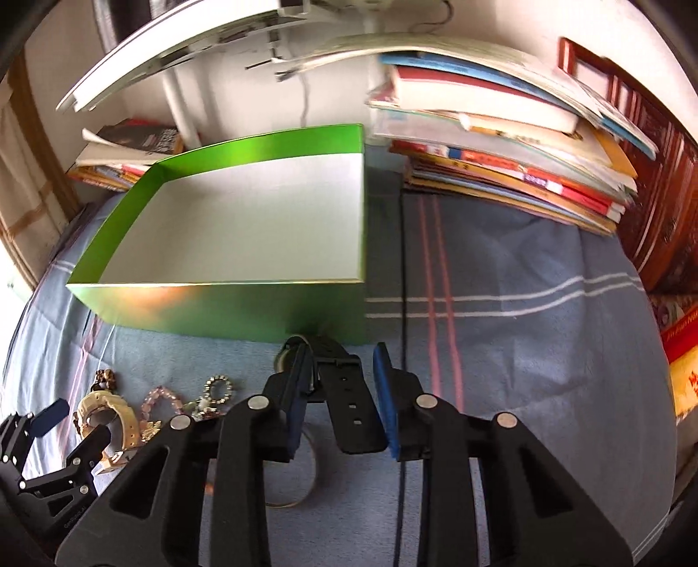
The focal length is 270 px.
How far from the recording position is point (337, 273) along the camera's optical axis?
21.7 cm

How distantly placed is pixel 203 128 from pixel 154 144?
11.9cm

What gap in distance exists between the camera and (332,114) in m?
0.41

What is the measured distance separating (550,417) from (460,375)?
8.0cm

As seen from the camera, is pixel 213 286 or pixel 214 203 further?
pixel 214 203

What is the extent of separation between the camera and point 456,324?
0.18m

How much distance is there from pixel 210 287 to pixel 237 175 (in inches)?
8.50

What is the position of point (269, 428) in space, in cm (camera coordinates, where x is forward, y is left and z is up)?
(6.9, 2.2, -4.3)

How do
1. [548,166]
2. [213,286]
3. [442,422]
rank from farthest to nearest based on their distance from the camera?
[548,166]
[213,286]
[442,422]

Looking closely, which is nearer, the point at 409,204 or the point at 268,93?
the point at 409,204

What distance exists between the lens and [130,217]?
0.24 m

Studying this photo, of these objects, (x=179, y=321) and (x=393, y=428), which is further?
(x=179, y=321)

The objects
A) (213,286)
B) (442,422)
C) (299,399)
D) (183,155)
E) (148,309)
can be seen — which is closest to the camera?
(442,422)

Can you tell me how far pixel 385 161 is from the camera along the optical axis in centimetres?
32.4

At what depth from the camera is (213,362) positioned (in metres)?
0.18

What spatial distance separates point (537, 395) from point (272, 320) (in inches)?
7.32

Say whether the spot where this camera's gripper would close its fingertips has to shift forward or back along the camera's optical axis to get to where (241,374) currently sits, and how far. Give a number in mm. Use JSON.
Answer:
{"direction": "forward", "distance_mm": 45}

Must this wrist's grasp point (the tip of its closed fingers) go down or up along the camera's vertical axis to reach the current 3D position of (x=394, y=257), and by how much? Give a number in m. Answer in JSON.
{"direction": "up", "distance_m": 0.058}

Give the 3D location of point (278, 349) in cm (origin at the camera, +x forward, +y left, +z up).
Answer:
(18.4, 4.7, -4.7)

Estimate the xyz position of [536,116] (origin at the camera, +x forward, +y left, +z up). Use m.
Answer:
(0.150, -0.161, 0.141)

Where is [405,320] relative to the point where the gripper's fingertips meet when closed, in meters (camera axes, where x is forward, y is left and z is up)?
(0.060, -0.042, 0.010)

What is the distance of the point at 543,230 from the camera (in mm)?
219

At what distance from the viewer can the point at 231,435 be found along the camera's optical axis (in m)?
0.06

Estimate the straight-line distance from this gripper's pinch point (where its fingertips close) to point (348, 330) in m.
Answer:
0.03

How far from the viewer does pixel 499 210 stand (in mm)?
238

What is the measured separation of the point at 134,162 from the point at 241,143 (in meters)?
0.26

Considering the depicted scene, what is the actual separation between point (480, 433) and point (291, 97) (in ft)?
1.69
